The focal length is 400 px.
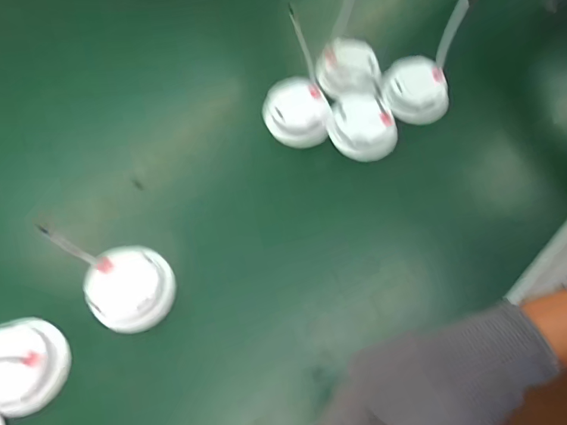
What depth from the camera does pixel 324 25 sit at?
1.659 m

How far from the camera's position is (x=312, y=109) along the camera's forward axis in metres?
0.424

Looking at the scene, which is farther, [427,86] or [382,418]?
[427,86]

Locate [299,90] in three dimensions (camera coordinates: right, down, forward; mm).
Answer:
(18, -133, 434)

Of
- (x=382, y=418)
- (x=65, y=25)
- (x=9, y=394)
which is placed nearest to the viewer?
(x=382, y=418)

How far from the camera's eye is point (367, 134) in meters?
0.407

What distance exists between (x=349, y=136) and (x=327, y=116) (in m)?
0.033

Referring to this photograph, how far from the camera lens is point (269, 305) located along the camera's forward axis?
2.238 ft

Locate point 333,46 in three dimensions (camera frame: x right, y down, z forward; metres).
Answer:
(0.055, -0.180, 0.427)

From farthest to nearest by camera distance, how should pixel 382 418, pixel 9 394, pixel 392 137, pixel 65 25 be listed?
pixel 65 25 > pixel 392 137 > pixel 9 394 > pixel 382 418

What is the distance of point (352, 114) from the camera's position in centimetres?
41.6

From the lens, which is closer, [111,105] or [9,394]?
[9,394]

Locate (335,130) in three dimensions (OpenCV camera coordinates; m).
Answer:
(0.056, -0.088, 0.421)

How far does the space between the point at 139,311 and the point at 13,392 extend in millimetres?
108

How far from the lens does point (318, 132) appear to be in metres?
0.422

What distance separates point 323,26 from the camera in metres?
1.664

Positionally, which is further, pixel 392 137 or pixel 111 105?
pixel 111 105

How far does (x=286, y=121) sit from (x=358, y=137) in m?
0.078

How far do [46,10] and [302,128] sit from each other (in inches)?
19.86

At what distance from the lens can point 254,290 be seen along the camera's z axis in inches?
27.23

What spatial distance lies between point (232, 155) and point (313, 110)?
325 millimetres

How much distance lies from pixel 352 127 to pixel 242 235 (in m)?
0.354

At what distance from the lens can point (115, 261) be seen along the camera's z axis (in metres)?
0.367
